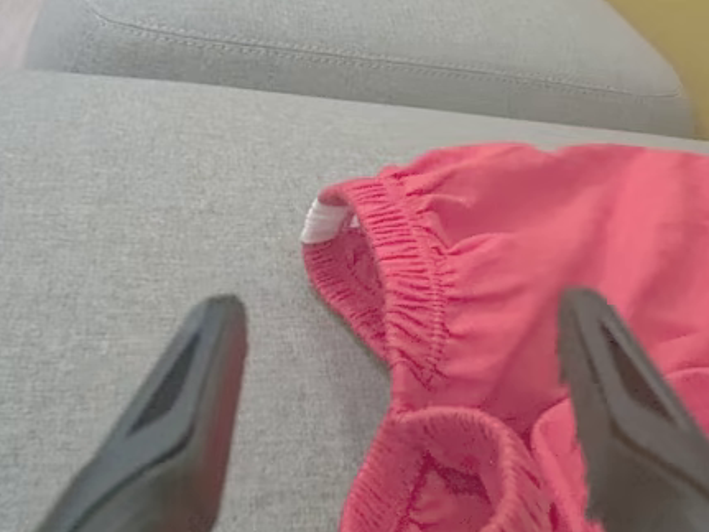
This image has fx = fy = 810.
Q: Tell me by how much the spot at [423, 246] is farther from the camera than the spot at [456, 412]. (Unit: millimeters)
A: 45 millimeters
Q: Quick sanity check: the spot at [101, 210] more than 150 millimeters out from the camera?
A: Yes
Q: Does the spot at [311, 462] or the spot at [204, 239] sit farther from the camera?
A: The spot at [204, 239]
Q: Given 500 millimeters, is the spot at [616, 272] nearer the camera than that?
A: Yes
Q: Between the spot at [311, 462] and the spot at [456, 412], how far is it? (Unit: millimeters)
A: 56 millimeters
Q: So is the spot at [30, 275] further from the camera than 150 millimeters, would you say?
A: Yes
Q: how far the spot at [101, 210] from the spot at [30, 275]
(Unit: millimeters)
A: 46 millimeters
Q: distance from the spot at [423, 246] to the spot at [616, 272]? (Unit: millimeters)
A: 93 millimeters
